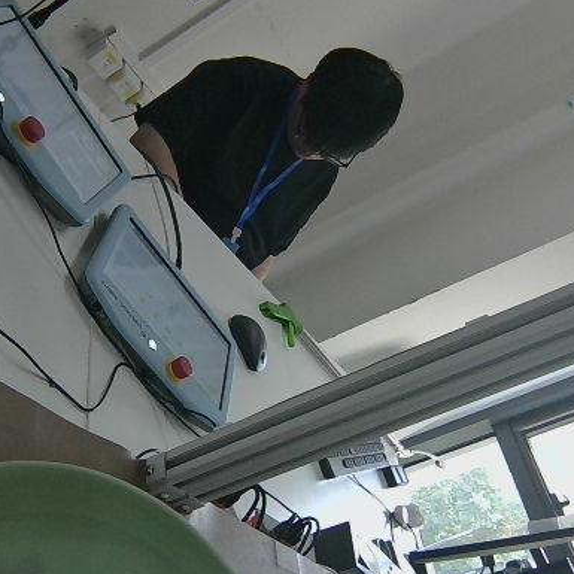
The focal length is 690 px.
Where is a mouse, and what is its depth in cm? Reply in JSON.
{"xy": [248, 342], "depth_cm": 120.9}
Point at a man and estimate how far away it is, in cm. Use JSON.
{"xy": [270, 136], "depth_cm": 149.9}
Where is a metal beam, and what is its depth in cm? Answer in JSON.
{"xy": [425, 401], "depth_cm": 53.2}
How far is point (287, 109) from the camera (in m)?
1.478
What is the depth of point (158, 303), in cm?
95.9
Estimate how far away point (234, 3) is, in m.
2.265
